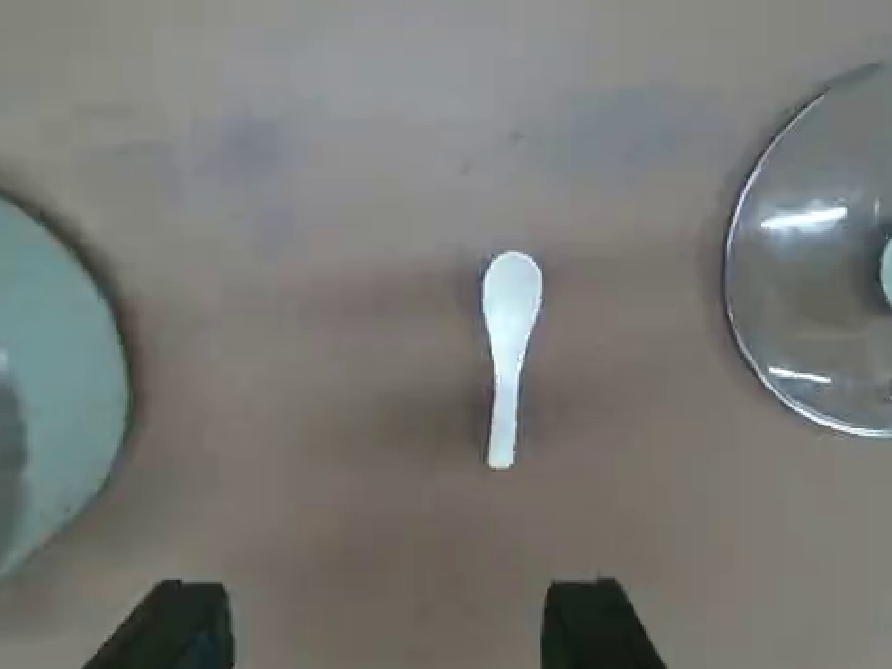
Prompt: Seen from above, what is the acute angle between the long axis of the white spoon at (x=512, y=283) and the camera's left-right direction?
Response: 90 degrees

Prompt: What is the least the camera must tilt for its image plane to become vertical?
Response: 78 degrees

